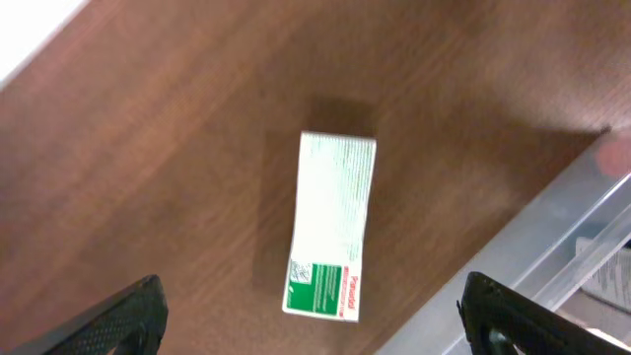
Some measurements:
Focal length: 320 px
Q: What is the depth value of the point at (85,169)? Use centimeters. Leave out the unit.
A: 25.6
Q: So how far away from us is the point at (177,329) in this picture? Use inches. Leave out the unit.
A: 9.7
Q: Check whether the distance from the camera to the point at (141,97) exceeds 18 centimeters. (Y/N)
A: Y
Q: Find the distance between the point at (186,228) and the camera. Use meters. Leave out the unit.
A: 0.249
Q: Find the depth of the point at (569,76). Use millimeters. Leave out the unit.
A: 234
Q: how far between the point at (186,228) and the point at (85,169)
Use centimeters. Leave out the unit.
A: 9.8
